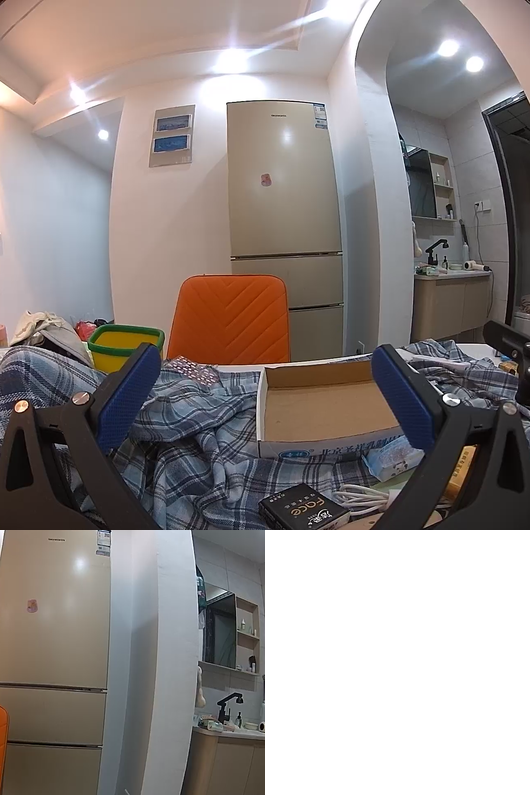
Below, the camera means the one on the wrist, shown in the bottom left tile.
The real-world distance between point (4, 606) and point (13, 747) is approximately 62 cm.
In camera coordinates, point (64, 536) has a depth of 115 cm.
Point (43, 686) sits 105 cm from the camera.
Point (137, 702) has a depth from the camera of 150 cm.
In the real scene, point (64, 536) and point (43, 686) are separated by 74 cm, point to point.
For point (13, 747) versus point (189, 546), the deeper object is point (189, 546).
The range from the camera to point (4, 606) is 103 cm.
